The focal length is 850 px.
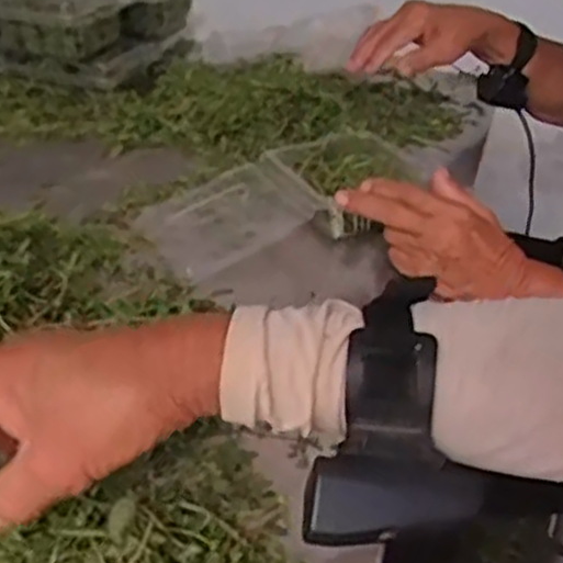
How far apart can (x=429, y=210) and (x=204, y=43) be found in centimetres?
64.9

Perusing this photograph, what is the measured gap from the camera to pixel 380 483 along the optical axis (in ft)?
1.115

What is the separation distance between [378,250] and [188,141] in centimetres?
29.1

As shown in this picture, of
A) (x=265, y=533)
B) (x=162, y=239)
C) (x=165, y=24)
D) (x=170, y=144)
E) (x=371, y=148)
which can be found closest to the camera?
(x=265, y=533)

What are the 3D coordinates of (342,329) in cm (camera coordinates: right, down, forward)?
(2.6, 2.0, 34.5)

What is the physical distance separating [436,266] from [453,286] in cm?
2.1

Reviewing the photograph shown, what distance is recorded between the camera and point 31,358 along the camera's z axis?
35.0 cm

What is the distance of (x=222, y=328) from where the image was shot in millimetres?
351

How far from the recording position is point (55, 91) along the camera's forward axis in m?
0.982

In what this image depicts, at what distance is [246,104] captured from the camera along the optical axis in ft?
2.938

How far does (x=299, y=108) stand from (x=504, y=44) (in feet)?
0.820

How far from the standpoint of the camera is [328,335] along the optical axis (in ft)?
1.129

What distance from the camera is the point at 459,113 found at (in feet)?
3.263

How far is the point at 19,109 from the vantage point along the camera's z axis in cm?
99.9

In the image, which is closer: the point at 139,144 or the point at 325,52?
the point at 139,144

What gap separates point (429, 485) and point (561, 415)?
60 mm

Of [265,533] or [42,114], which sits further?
[42,114]

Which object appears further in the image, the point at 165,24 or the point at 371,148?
the point at 165,24

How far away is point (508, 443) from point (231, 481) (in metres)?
0.190

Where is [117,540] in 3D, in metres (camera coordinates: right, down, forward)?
(-0.075, 0.122, 0.420)

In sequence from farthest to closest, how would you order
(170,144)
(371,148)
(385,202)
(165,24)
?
(165,24), (170,144), (371,148), (385,202)

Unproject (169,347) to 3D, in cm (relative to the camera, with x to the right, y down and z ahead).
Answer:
(-4.3, 2.6, 34.9)

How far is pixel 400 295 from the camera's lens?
35.0 cm
